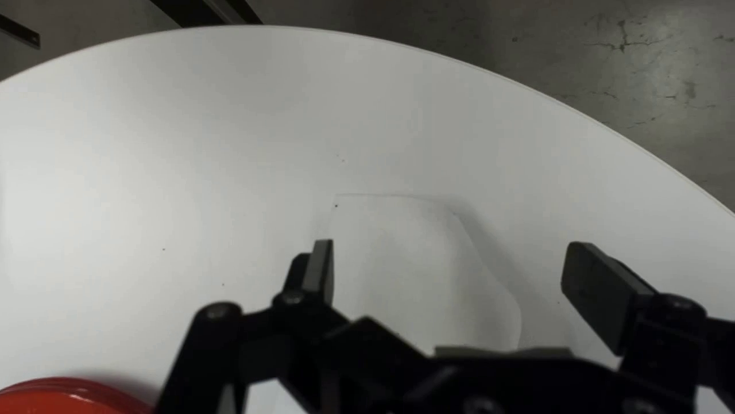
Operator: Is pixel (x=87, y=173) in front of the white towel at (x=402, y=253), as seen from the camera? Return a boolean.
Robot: false
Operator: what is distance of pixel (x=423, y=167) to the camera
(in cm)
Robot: 25.6cm
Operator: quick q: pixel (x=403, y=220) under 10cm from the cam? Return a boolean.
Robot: false
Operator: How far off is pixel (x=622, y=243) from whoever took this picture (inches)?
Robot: 9.3in
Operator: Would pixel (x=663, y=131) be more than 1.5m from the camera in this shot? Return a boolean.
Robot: false
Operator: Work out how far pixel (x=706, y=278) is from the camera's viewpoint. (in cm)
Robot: 22.8cm
